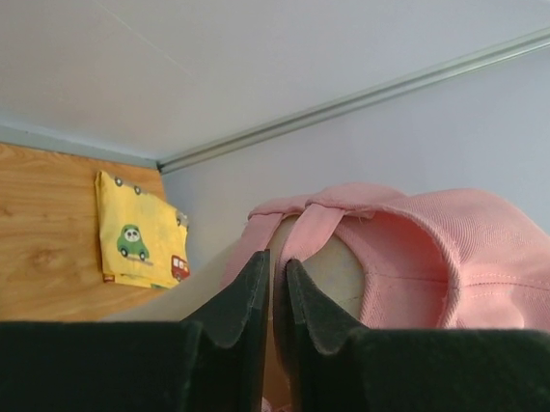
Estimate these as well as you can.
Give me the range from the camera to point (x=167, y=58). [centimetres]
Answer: That's 45 cm.
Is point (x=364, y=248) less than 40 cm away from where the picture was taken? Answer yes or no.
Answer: yes
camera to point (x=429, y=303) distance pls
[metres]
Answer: Maybe 0.16 m.
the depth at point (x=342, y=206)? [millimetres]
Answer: It's 165 mm away.
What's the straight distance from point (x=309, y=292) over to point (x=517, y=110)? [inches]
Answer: Estimated: 32 in.
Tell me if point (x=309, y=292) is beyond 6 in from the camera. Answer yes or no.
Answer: no
